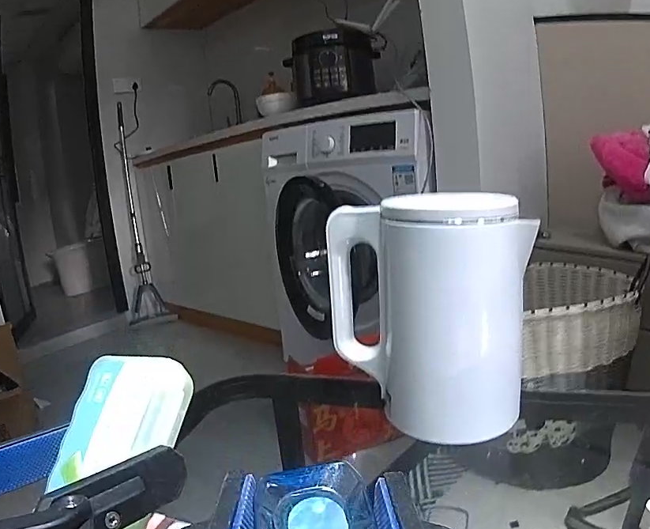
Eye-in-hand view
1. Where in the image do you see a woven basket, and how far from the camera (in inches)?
(580, 318), 31.9 inches
